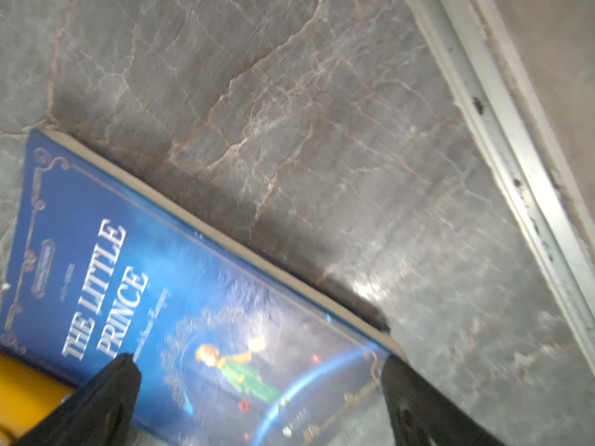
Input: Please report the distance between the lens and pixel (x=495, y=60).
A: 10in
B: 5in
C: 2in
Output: B
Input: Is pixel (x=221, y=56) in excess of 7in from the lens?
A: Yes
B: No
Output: B
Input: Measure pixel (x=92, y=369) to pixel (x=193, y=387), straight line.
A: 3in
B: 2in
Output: A
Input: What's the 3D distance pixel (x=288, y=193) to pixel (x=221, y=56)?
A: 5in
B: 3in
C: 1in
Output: B
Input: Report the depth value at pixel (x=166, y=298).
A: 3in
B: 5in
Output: B
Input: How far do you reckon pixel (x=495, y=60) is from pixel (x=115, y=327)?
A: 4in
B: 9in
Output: B
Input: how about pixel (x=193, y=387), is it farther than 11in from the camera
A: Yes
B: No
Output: B
